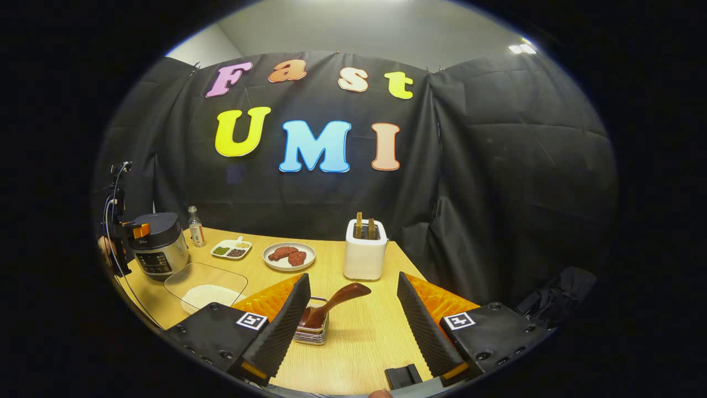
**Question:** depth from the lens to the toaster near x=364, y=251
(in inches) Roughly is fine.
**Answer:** The range from the camera to the toaster near x=364, y=251 is 19 in.

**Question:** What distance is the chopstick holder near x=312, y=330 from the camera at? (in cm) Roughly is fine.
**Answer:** The chopstick holder near x=312, y=330 appears at a camera distance of 23 cm.

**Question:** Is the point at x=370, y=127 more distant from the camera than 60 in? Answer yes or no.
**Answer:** no

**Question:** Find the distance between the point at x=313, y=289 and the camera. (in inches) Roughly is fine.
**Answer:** The range from the camera to the point at x=313, y=289 is 18 in.

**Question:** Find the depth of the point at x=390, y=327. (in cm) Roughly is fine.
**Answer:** The range from the camera to the point at x=390, y=327 is 30 cm.

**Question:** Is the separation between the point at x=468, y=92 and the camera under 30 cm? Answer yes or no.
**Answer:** no

